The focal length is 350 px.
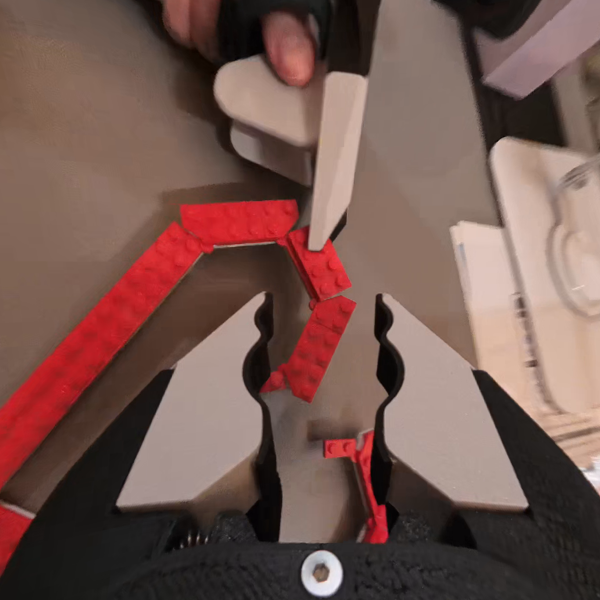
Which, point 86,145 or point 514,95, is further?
point 514,95

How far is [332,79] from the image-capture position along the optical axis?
13.4 cm

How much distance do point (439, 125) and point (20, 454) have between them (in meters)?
0.303

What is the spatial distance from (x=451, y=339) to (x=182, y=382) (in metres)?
0.184

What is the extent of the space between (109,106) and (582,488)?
0.704ft

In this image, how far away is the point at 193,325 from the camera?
162mm

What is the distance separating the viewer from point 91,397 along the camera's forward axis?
0.140 metres

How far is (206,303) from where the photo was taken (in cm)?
16.7

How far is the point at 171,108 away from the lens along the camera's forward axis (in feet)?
0.608

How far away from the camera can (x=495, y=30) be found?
190mm

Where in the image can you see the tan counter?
[40,134]

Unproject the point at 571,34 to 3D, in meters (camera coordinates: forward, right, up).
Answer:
(0.263, 0.200, 0.193)

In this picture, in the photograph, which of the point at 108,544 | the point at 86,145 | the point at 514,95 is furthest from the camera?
the point at 514,95

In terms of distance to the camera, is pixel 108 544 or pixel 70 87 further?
pixel 70 87

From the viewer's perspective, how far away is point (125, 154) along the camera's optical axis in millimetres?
171

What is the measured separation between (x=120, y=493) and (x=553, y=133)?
43.0 centimetres

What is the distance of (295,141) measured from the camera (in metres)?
0.145

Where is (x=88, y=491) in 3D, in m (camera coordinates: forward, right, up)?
(0.065, -0.039, -0.036)
